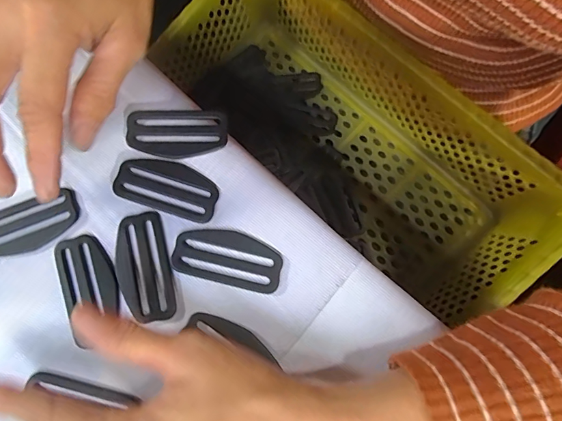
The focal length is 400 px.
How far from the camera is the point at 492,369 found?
167 millimetres

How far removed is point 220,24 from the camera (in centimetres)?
38.8

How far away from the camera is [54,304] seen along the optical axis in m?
0.206

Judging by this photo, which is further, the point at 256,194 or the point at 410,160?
the point at 410,160

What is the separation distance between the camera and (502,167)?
0.347m

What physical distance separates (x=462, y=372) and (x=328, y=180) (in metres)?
0.265

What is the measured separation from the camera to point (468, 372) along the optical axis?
0.545 feet

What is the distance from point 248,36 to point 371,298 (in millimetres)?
321

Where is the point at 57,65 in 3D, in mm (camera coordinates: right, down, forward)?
(-94, -61, 159)

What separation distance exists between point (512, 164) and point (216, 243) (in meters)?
0.245

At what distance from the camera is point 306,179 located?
0.413 metres

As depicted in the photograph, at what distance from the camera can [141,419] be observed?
0.506ft

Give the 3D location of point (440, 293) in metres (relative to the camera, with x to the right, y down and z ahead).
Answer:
(0.138, 0.073, 0.379)

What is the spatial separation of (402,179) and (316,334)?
0.237m

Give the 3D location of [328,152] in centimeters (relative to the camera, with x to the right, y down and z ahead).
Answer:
(4.6, -5.9, 41.9)

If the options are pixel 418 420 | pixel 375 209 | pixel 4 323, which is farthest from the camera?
pixel 375 209

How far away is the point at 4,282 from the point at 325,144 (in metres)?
0.309

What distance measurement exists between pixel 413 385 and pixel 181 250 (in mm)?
127

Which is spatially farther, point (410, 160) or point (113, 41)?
point (410, 160)

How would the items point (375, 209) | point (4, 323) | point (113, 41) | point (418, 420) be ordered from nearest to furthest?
point (418, 420) < point (113, 41) < point (4, 323) < point (375, 209)

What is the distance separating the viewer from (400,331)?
0.731 feet

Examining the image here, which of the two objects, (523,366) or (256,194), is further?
(256,194)

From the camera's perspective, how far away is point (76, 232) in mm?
214
